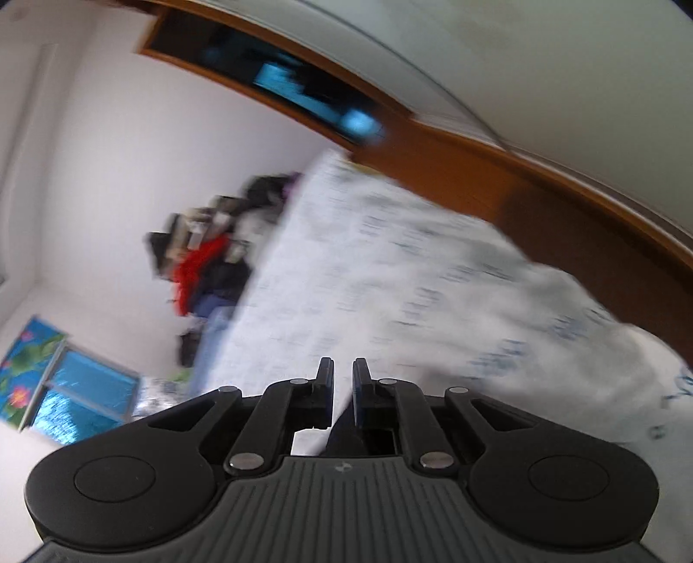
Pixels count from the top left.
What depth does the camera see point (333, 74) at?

Depth: 120.9 centimeters.

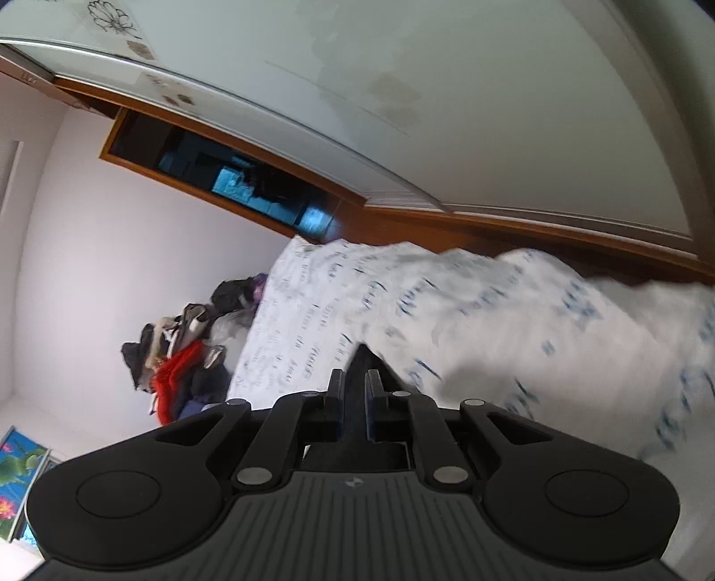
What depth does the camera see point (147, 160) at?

Depth: 228.1 centimeters.

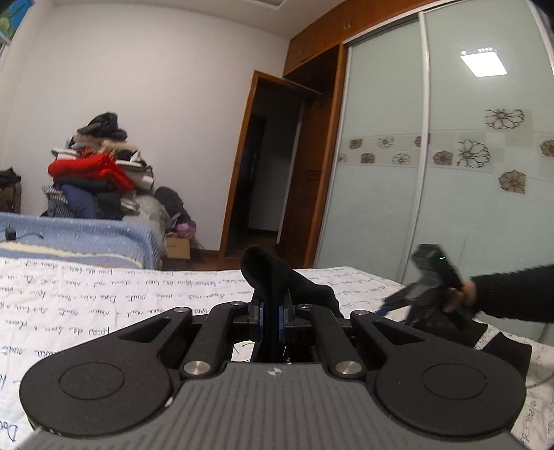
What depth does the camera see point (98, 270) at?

Depth: 51.2 centimeters.

